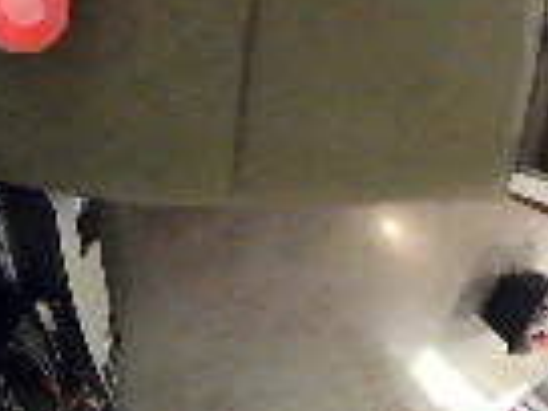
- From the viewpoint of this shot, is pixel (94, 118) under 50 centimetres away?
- Yep.
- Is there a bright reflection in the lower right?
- Yes, there is a bright white patch of light in the lower right.
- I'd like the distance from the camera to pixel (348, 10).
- 35 centimetres.
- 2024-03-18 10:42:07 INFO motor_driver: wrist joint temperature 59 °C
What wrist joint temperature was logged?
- The logged wrist joint temperature was 59 °C.
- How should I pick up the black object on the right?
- Approach it slowly and grip it gently, since what it is and how sturdy it is aren't clear.
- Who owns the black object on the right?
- I can't tell from the photo who owns it.
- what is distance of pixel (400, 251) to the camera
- 118 centimetres.
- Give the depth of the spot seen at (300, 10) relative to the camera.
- 34 centimetres.
